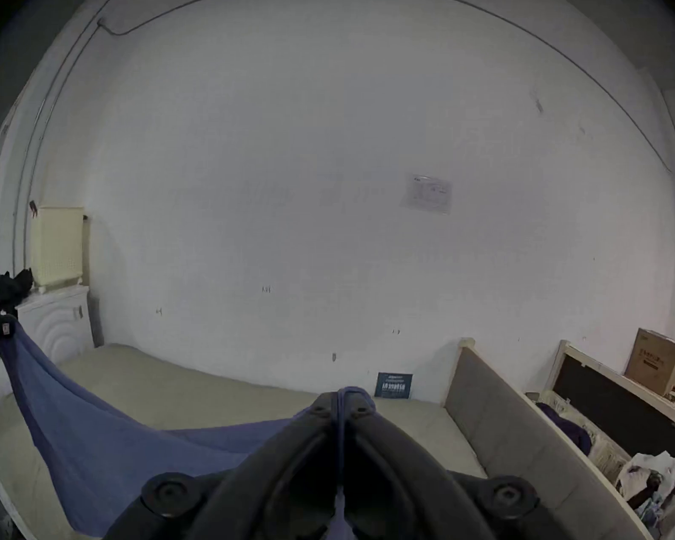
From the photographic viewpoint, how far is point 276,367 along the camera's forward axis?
3.545 feet

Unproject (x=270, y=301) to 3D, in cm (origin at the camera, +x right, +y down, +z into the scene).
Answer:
(-30.1, 13.8, 105.7)

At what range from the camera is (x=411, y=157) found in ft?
3.209

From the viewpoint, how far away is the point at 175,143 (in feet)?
3.314

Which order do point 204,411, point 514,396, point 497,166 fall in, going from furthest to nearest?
point 497,166 > point 204,411 > point 514,396

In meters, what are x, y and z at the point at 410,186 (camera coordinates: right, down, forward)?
(0.316, -0.372, 0.993)

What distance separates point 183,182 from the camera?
102.6cm

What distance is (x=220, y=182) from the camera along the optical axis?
102.1 cm

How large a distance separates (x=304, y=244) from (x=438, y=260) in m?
0.593

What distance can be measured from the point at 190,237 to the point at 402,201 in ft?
3.307

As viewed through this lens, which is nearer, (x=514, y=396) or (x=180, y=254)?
(x=514, y=396)

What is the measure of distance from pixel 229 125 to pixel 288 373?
1258mm

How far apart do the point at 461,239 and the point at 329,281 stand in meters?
0.630

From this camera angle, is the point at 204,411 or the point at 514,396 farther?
the point at 204,411

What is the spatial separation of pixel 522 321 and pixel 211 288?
5.257 feet

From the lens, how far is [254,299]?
1.058 m

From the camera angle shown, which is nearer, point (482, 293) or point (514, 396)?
point (514, 396)

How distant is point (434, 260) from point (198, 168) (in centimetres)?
121.2

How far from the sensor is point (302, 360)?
42.32 inches

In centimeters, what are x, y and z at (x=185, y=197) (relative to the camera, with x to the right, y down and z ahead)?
(-75.6, -37.3, 103.2)

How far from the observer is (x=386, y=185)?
3.268ft

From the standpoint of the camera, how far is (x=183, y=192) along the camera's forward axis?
1.030m

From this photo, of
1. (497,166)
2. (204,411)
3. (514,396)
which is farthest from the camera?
(497,166)
